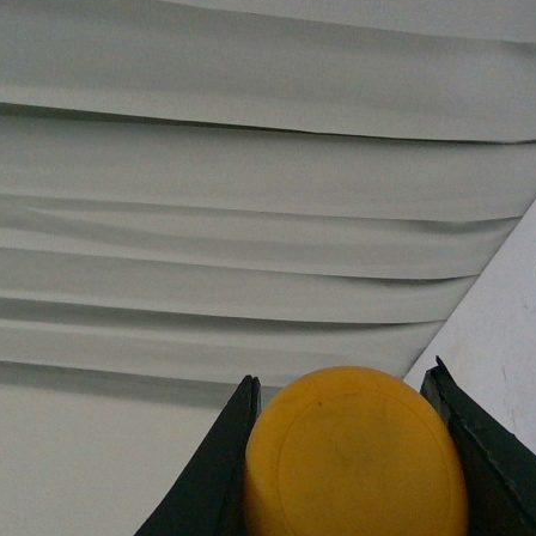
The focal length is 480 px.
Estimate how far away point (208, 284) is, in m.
0.578
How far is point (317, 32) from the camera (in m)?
0.321
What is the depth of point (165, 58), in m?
0.331
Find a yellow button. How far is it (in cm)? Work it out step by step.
Position in the image: (354, 475)
Edges: (245, 461), (458, 461)
Size in pixels = 458 - 245 = 213 px
Actual size ≈ 3.5 cm
Depth = focal length * actual size / size in pixels = 480 * 3.5 / 213 = 7.9 cm
